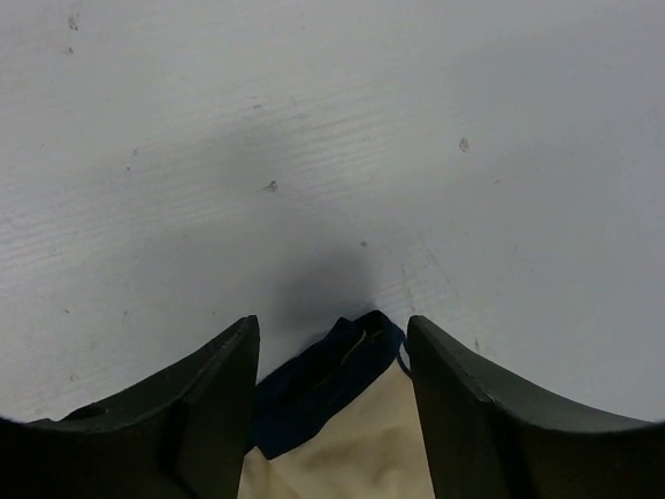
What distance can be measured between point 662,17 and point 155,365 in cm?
24.6

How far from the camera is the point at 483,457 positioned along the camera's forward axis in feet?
0.258

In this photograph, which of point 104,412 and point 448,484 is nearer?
point 104,412

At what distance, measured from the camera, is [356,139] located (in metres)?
0.170

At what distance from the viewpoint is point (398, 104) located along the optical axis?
17.1cm

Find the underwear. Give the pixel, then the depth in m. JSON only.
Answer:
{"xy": [350, 460], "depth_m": 0.177}

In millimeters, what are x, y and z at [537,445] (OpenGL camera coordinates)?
(28, -27, -61)

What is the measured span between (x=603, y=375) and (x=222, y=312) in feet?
0.568

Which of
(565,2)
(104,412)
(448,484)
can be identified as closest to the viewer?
(104,412)

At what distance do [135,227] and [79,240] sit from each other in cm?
1.9

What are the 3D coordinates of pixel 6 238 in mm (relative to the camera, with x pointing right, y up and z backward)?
(-113, 4, -155)

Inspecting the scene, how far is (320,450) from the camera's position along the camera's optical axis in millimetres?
175

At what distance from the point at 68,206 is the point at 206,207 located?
4.7cm

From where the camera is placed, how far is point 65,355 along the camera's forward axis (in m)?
0.164

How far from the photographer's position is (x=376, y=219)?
17.6 cm

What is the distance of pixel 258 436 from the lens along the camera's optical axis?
0.170 m

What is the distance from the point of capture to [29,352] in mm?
162

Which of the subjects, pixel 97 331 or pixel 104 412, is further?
pixel 97 331
